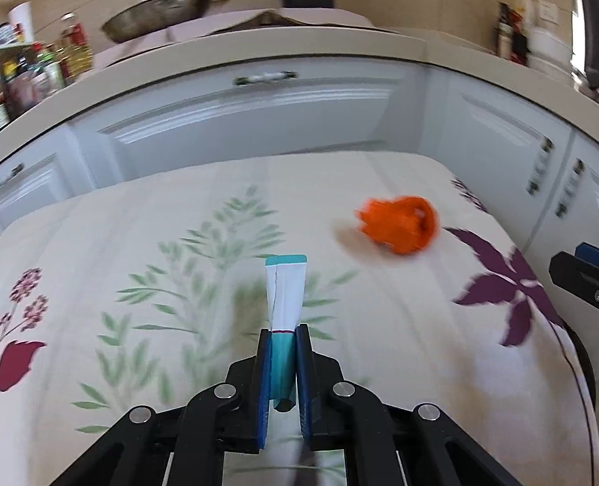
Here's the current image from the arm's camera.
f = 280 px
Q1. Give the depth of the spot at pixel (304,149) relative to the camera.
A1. 0.600 m.

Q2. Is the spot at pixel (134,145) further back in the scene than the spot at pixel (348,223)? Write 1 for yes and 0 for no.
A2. 1

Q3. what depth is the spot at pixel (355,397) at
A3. Looks like 0.066 m.

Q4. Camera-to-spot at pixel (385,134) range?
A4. Close to 0.647 m.

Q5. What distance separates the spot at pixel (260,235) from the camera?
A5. Estimated at 0.221 m.

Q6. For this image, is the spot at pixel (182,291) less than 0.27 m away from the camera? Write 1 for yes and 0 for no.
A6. 1

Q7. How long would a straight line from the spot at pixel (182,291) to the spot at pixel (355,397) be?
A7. 0.150 m or so.

